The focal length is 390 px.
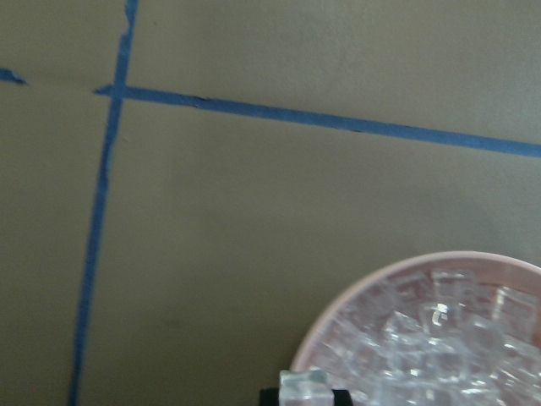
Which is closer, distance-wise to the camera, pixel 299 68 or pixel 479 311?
pixel 479 311

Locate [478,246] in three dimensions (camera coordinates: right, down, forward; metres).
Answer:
(0.161, 0.035, 0.305)

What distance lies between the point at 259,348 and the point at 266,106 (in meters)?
0.189

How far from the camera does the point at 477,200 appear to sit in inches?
12.06

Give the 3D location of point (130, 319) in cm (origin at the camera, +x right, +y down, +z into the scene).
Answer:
(-10.9, 9.1, 30.3)

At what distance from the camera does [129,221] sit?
30.7cm

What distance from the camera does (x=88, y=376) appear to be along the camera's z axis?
0.988 ft

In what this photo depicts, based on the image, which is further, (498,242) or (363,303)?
(498,242)

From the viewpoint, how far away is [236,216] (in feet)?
1.006

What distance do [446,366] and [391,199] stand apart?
0.123 meters

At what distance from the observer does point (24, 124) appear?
0.310 metres

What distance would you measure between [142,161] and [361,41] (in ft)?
0.651

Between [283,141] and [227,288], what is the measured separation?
12.3 cm

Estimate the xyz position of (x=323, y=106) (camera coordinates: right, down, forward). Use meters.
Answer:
(0.041, -0.075, 0.310)

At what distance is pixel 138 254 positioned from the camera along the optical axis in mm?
305

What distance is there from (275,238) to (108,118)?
0.532 feet

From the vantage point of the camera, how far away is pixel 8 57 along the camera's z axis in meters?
0.312

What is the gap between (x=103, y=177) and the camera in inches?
12.13

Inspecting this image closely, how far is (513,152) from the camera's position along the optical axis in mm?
308

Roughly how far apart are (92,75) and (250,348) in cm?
24.8

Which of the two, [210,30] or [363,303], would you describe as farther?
[210,30]
